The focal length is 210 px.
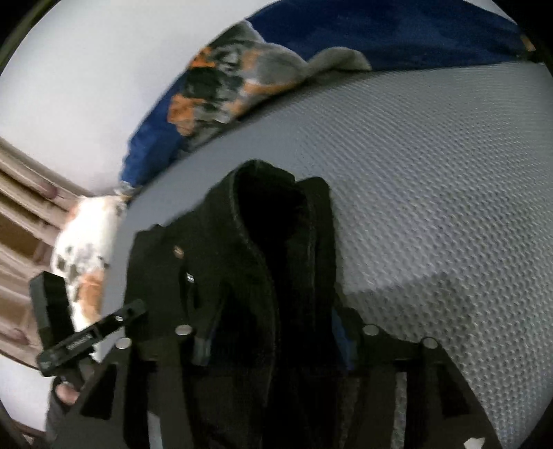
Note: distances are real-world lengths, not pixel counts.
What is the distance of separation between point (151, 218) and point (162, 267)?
8.83 inches

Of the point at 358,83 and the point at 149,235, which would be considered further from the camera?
the point at 149,235

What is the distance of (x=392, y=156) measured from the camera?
0.405 feet

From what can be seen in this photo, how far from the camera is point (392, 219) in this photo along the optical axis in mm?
110

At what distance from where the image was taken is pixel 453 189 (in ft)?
0.297

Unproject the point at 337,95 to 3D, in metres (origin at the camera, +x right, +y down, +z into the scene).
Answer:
(0.066, -0.147, 0.183)

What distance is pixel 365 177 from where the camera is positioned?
13.1cm

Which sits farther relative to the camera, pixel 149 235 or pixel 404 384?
pixel 149 235

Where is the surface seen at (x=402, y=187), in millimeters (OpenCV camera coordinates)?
(79, -30, 113)

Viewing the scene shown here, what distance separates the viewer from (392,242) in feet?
0.345

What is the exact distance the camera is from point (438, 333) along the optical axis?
0.234 feet

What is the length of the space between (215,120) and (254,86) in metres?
0.089

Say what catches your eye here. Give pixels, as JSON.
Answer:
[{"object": "blue blanket", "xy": [397, 31]}]

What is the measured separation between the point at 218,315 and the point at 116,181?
0.807 meters

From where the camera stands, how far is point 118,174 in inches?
22.74

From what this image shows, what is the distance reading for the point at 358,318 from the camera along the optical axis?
8.9 cm

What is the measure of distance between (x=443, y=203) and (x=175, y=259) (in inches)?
7.67

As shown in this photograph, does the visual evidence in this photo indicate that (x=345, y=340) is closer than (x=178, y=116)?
Yes
